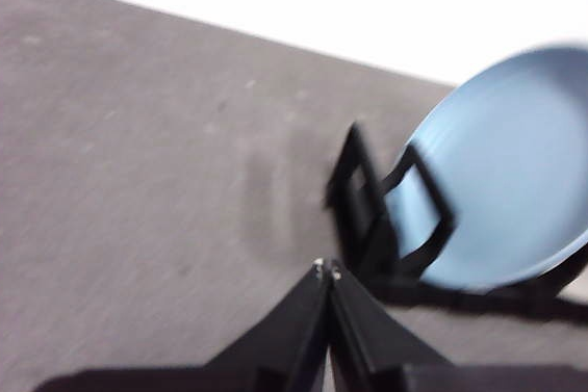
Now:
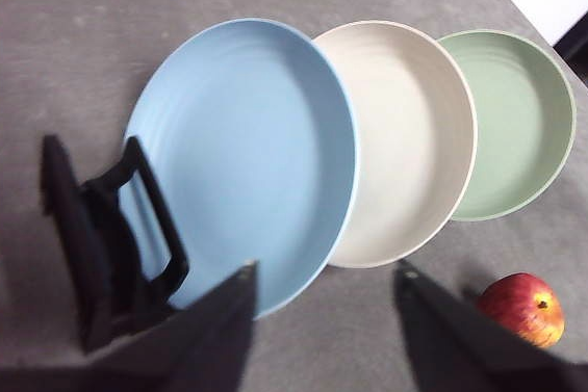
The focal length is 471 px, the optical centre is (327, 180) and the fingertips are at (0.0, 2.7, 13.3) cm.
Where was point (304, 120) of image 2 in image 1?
[575, 124]
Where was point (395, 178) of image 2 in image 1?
out of view
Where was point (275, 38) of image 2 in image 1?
[555, 63]
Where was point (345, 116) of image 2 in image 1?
out of view
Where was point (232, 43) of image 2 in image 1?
[510, 74]
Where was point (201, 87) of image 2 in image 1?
[478, 111]
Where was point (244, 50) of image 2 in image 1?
[520, 79]
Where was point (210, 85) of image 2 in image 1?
[484, 111]
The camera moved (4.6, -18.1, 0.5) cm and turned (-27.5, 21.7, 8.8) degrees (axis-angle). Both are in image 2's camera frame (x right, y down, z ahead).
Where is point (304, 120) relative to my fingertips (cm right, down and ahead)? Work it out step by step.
In image 1: (575, 124)
Lens distortion: small
With the camera's turn undone = (575, 124) rotated by (27.5, -21.7, -8.8) degrees = (371, -148)
Parallax in y = -148 − 120 = -268 px
Pixels from centre = -148 − 180 = -328 px
Depth = (focal length × move down − pixels from centre × move ahead) ÷ parallax = (471 × (-18.1) − (-328) × 0.5) ÷ (-268) = (-8525.1 − (-164)) ÷ (-268) = -8361.1 ÷ (-268) = 31.2 cm
Right of the camera = (x − centre x) × depth ÷ focal length = (304 − 327) × 31.2 ÷ 471 = -1.5 cm
Down from the camera = (y − centre y) × depth ÷ focal length = (120 − 180) × 31.2 ÷ 471 = -4.0 cm
From the fingertips = (right, down, depth) − fingertips = (-1.5, -4.0, 31.2) − (0.0, 2.7, 13.3) = (-1.5, -6.7, 17.9) cm
Between the fingers? no
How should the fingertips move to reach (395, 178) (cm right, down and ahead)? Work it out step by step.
In image 1: out of view, so can't triangulate
Depth ≈ 38.5 cm
Right of the camera = (x − centre x) × depth ÷ focal length = (395 − 327) × 38.5 ÷ 471 = 5.6 cm
Down from the camera = (y − centre y) × depth ÷ focal length = (178 − 180) × 38.5 ÷ 471 = -0.2 cm
From the fingertips = (right, down, depth) − fingertips = (5.6, -0.2, 38.5) − (0.0, 2.7, 13.3) = (5.6, -2.9, 25.2) cm
Between the fingers? no
